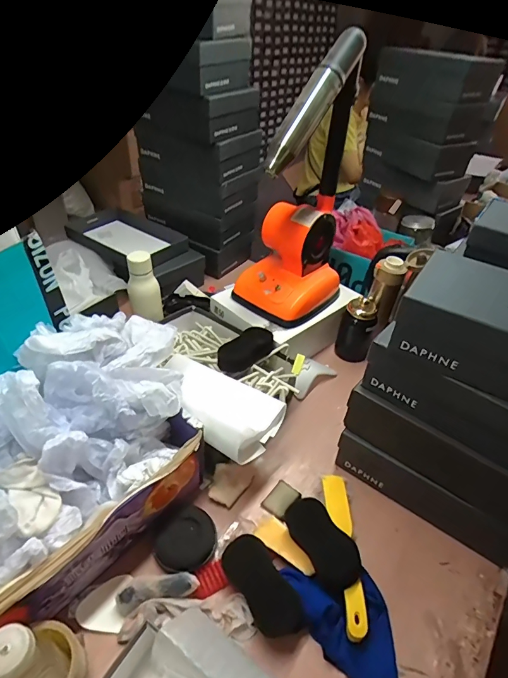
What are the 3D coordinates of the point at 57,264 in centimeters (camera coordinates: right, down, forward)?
(-44.0, -16.8, 91.2)

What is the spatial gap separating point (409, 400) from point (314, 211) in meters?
0.442

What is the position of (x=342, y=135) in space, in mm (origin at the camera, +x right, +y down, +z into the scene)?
(167, -386, 771)

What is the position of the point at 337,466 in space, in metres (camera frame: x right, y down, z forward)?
(0.152, 0.233, 0.745)

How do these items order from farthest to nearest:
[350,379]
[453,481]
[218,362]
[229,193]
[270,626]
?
1. [229,193]
2. [350,379]
3. [218,362]
4. [453,481]
5. [270,626]

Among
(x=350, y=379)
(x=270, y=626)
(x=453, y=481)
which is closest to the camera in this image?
(x=270, y=626)

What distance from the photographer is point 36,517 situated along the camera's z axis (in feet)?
1.610

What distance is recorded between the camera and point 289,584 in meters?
0.550

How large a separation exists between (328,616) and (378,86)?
1.236 meters

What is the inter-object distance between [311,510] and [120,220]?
0.976 metres

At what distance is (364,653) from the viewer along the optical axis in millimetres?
517

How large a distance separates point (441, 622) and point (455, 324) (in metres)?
0.411

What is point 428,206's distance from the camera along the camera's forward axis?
1.207m

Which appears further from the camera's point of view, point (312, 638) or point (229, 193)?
point (229, 193)

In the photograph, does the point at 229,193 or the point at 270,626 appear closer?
the point at 270,626

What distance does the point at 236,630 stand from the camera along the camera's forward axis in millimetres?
530

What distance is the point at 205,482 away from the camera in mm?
697

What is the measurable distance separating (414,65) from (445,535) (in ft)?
3.282

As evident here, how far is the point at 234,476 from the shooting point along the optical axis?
69.2 centimetres

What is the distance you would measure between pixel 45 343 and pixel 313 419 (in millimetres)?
514

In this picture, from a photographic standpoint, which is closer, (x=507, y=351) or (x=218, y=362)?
(x=507, y=351)

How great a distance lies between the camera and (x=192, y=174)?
3.389 ft

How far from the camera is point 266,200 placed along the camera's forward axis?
162.1 cm
